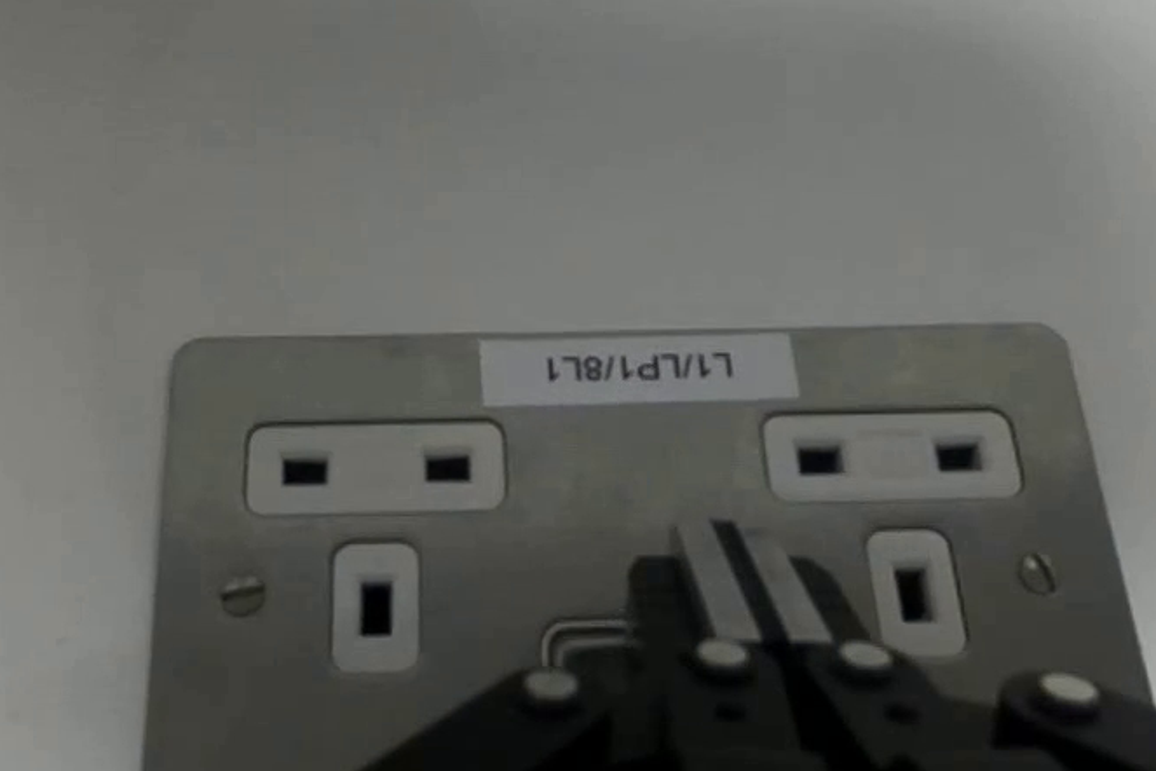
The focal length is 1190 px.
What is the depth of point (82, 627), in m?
0.177
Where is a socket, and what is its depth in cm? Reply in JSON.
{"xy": [578, 546], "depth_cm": 18.3}
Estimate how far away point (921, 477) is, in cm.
18.8
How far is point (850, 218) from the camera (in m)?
0.206
